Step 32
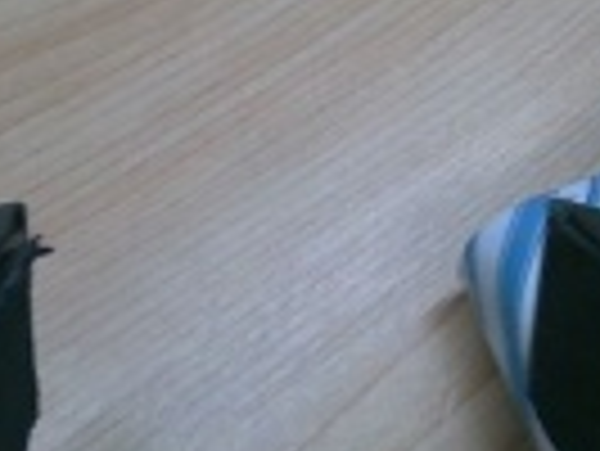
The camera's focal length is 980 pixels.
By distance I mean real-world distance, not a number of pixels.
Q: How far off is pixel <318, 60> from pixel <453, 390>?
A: approx 63 millimeters
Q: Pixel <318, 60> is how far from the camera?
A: About 179 millimeters.
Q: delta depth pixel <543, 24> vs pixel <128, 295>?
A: Around 31 millimeters, I think.
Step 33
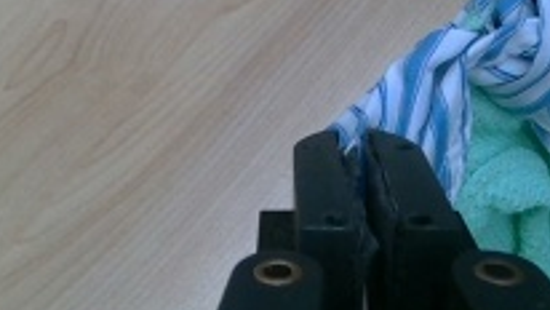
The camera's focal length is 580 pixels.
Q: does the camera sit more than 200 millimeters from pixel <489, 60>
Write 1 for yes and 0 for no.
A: 0
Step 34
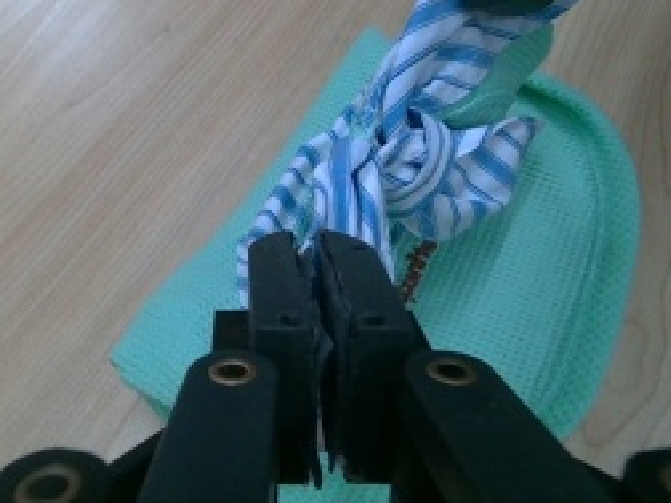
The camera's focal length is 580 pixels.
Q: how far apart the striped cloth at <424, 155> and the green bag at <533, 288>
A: It comes to 83 millimeters.
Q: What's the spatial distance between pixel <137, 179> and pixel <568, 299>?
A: Best guess: 160 millimeters.
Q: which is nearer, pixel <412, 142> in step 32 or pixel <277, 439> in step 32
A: It looks like pixel <277, 439> in step 32 is nearer.
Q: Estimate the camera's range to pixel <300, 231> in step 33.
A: The depth is 78 millimeters.
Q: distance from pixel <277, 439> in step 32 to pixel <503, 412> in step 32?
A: It comes to 36 millimeters.
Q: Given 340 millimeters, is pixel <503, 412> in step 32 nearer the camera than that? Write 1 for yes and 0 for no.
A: 1
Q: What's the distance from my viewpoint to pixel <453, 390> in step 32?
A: 158 millimeters.
